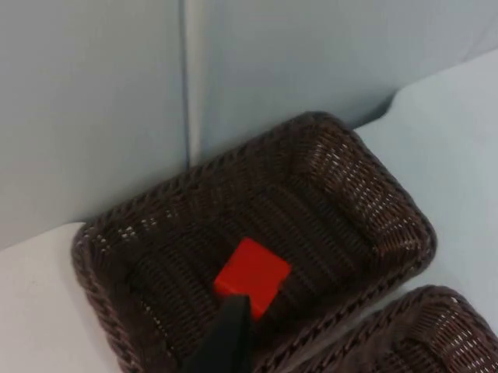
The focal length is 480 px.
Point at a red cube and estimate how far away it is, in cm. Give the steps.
Pixel: (252, 277)
Endpoints: (228, 260), (276, 294)
Size in the image = √((276 - 228)² + (294 - 260)²) = 59 px
True size ≈ 5.0 cm
Distance = focal length × true size / size in the image = 480 × 5.0 / 59 = 40.7 cm
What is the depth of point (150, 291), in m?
0.441
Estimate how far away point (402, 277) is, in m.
0.417
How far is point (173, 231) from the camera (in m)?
0.462
